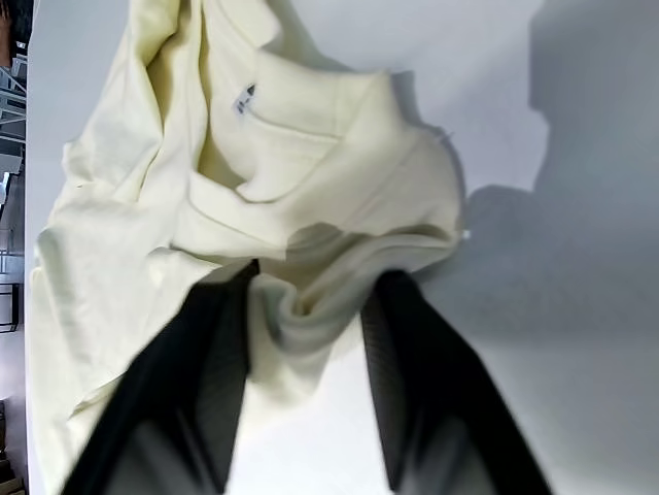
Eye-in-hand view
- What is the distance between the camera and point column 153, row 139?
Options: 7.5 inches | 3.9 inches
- 7.5 inches
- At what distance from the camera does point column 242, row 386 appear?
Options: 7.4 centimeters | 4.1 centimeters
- 7.4 centimeters
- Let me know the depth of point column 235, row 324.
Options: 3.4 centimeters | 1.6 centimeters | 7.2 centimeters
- 7.2 centimeters
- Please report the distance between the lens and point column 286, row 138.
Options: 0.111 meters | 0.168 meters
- 0.111 meters
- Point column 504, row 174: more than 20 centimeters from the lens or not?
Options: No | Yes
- No
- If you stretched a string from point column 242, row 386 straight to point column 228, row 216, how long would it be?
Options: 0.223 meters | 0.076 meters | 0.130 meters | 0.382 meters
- 0.076 meters
